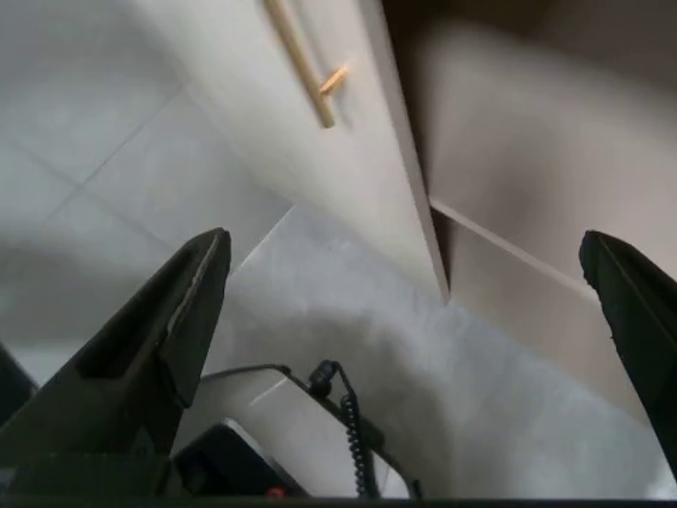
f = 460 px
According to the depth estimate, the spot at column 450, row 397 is seventy-six centimetres from the camera.
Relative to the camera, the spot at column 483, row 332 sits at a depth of seventy-eight centimetres.
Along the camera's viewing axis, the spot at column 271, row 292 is ninety-five centimetres out.
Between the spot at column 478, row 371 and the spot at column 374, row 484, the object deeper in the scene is the spot at column 478, row 371.
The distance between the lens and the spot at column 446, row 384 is seventy-seven centimetres.
